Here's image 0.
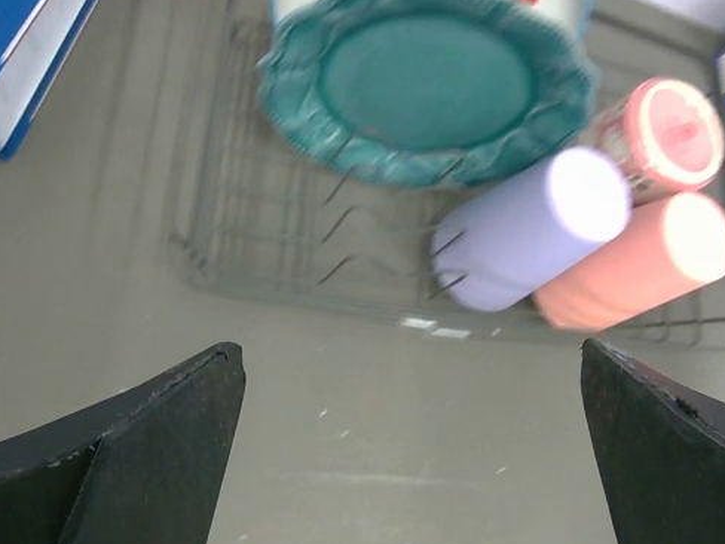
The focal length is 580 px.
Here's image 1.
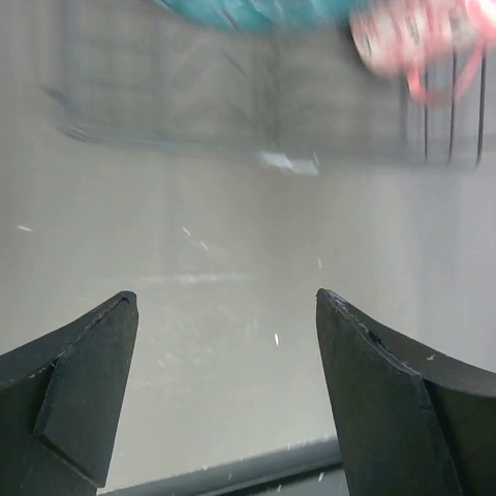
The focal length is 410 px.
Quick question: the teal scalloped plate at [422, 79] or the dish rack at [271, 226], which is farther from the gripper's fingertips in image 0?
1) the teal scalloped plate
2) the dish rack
2) the dish rack

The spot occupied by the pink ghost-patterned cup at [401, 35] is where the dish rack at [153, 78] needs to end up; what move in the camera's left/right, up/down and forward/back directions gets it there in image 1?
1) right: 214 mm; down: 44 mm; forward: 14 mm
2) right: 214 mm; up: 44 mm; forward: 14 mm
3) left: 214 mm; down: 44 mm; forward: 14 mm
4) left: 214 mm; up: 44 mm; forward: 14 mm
2) right: 214 mm; up: 44 mm; forward: 14 mm

